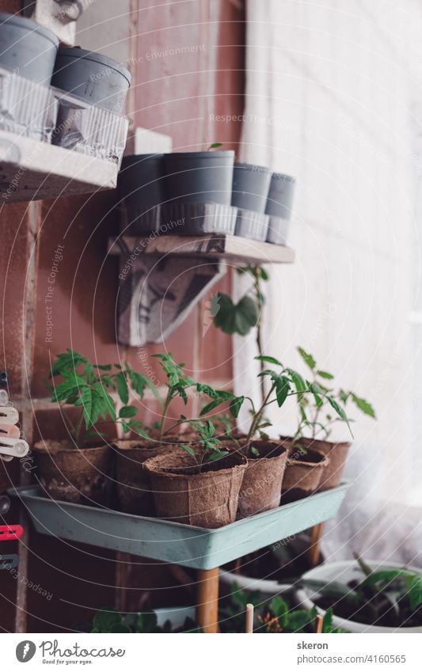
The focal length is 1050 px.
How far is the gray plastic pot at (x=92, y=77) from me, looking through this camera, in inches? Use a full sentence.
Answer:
The gray plastic pot at (x=92, y=77) appears at a camera distance of 38.0 inches.
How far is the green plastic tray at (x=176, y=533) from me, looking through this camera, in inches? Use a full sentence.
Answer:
The green plastic tray at (x=176, y=533) appears at a camera distance of 40.5 inches.
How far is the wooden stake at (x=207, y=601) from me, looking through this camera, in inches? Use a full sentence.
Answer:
The wooden stake at (x=207, y=601) appears at a camera distance of 42.8 inches.
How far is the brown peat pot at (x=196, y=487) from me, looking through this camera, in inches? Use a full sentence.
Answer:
The brown peat pot at (x=196, y=487) appears at a camera distance of 40.1 inches.
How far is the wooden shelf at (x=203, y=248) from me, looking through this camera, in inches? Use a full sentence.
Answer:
The wooden shelf at (x=203, y=248) appears at a camera distance of 46.2 inches.
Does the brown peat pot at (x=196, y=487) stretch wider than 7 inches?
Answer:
no
